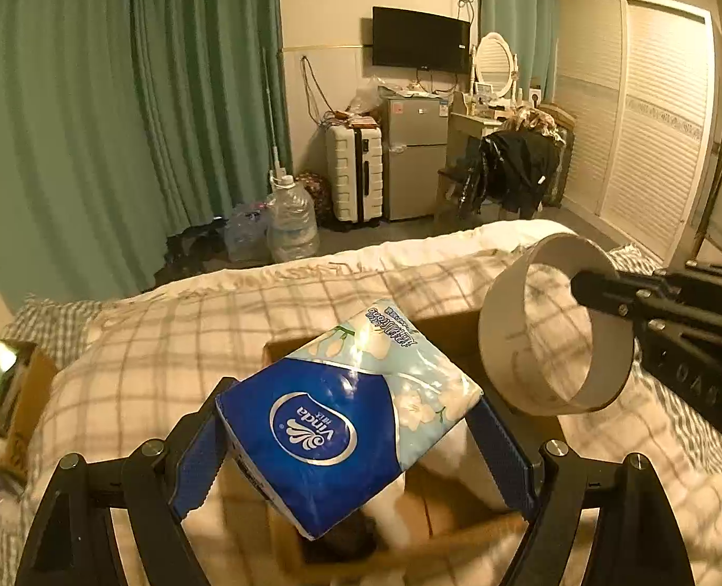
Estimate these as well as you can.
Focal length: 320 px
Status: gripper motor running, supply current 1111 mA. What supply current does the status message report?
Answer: The status message reports a supply current of 1111 mA.
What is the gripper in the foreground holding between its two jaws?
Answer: A blue Vinda tissue pack
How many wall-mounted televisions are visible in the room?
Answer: There is one wall-mounted television.
what is distance of the tissue pack seen at (344,409) to the camera
Answer: About 9 cm from the camera.
Let me know the depth of point (444,99).
Answer: Roughly 168 cm.
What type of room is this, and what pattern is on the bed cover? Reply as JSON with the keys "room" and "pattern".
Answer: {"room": "bedroom", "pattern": "plaid"}
